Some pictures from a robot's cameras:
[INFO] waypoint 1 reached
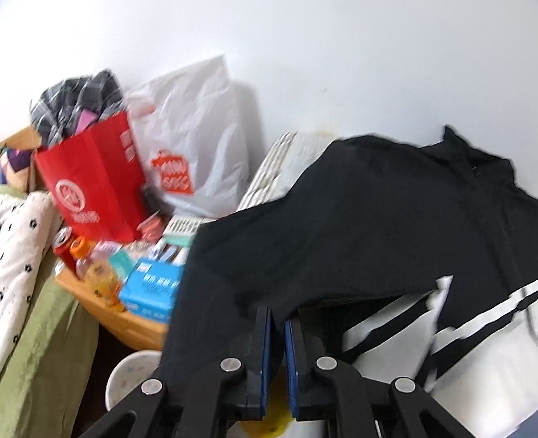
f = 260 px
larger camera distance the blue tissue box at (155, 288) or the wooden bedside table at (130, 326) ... The wooden bedside table.
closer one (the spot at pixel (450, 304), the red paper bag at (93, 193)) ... The spot at pixel (450, 304).
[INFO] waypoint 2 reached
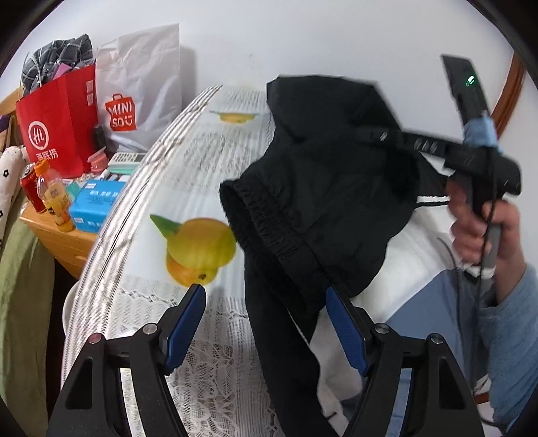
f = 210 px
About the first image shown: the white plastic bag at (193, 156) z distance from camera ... 17.7 inches.
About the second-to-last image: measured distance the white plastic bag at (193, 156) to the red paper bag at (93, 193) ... 8.7 inches.
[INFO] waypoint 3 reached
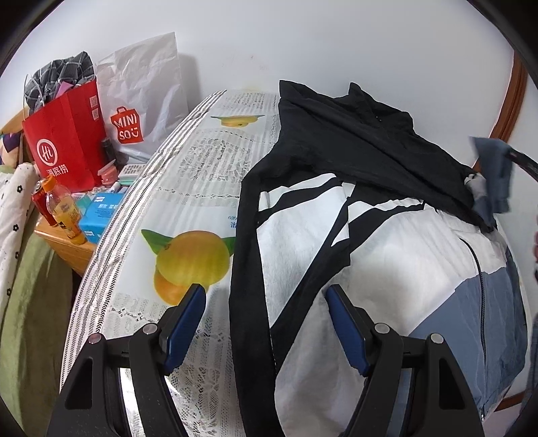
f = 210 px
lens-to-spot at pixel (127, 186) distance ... 15.7 inches.
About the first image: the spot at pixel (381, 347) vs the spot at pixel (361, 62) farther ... The spot at pixel (361, 62).
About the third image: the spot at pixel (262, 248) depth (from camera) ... 5.6 inches.
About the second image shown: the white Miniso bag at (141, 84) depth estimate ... 11.5 inches.
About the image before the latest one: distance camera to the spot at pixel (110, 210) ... 6.1 inches.
